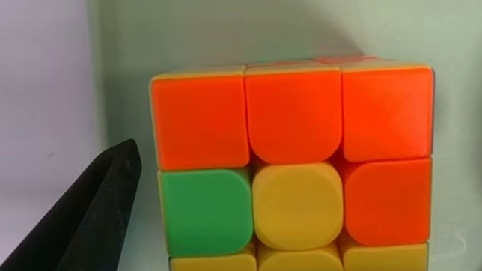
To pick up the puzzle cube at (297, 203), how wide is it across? 1.9 centimeters
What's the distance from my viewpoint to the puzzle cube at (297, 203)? 10.0 centimeters
